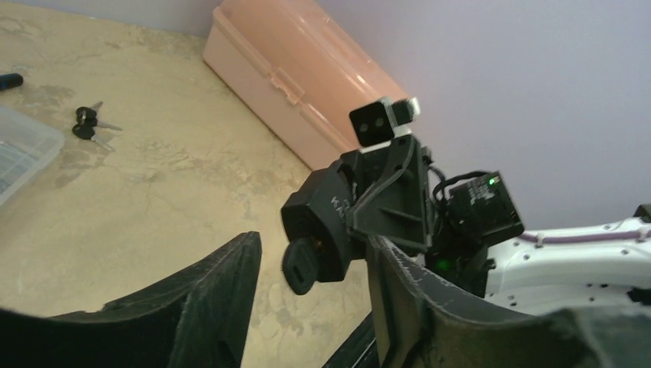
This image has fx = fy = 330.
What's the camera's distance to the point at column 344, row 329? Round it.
Roughly 52cm.
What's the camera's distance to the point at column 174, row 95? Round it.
Roughly 59cm.
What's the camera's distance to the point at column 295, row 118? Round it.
Roughly 66cm.
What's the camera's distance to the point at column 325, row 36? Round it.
Roughly 63cm.
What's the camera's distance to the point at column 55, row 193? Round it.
Roughly 38cm.
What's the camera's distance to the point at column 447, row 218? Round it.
Roughly 33cm.
